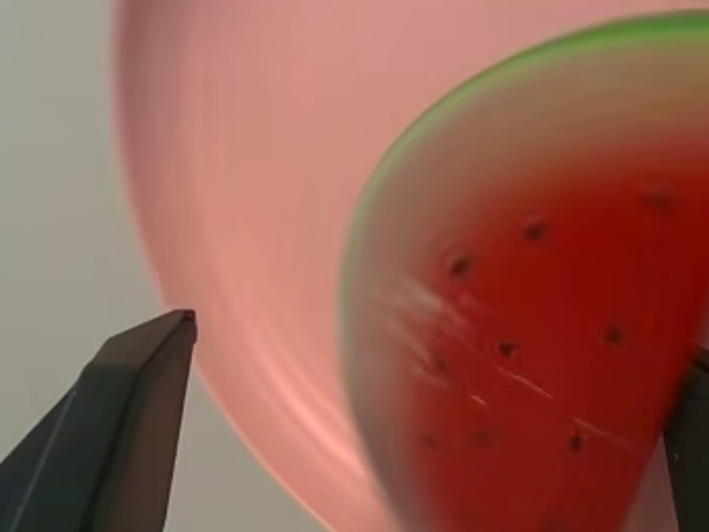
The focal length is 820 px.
(1) Is point (x=312, y=81) more remote from the camera than point (x=116, y=460)? Answer yes or no.
Solution: yes
(2) Estimate the camera's range to point (x=545, y=9). Report lengths in cm.
Solution: 14.6 cm
(3) Estimate how far point (x=85, y=495) lies from point (x=112, y=473) in the physical scene. Report lengths in cm.
Solution: 0.5 cm
(4) Which object has the greater depth, point (x=132, y=361) or point (x=85, y=495)?
Solution: point (x=132, y=361)
(5) How long would a straight line from point (x=545, y=9) to point (x=132, y=361) be (cm)?
Solution: 9.5 cm
(6) Looking at this photo, what's the depth of point (x=112, y=473) (cm)?
Solution: 8.7 cm
